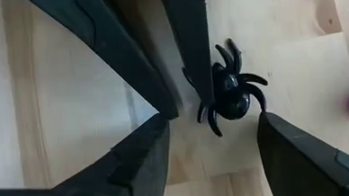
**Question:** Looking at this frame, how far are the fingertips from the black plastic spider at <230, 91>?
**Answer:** approx 0.015 meters

